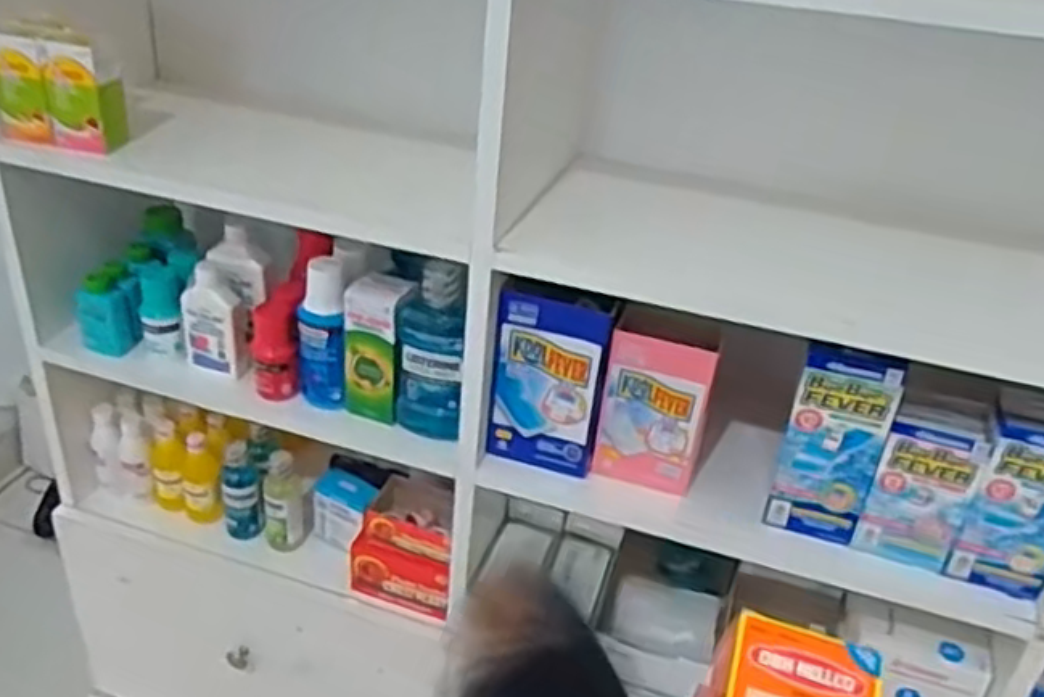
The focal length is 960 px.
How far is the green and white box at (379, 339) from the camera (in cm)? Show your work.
Opposite edges: (384, 272), (359, 416)
True size ≈ 13.7 cm
Apparent size = √((384 - 359)² + (416 - 272)²) = 146 px
Distance from the camera = focal length · true size / apparent size = 960 · 13.7 / 146 = 90.1 cm
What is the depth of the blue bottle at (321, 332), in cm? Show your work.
Opposite edges: (321, 255), (320, 409)
True size ≈ 14.4 cm
Apparent size = √((321 - 320)² + (409 - 255)²) = 154 px
Distance from the camera = focal length · true size / apparent size = 960 · 14.4 / 154 = 89.8 cm
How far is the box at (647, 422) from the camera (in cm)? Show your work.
Opposite edges: (668, 338), (639, 486)
True size ≈ 13.2 cm
Apparent size = √((668 - 639)² + (486 - 338)²) = 151 px
Distance from the camera = focal length · true size / apparent size = 960 · 13.2 / 151 = 83.9 cm
